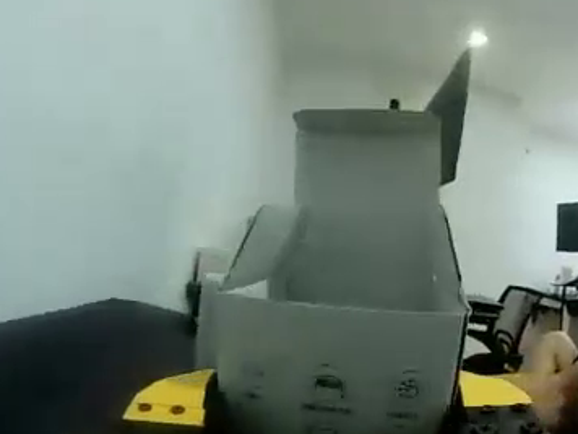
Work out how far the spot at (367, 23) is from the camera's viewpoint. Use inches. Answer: 78.0 inches.
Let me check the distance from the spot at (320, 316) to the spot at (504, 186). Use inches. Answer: 112.3 inches.
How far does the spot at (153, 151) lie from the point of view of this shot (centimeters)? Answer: 95.7 centimeters.
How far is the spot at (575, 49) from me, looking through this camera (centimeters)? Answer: 151.2 centimeters.
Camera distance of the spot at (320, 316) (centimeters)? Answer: 8.0 centimeters.
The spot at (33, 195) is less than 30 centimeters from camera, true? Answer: No.
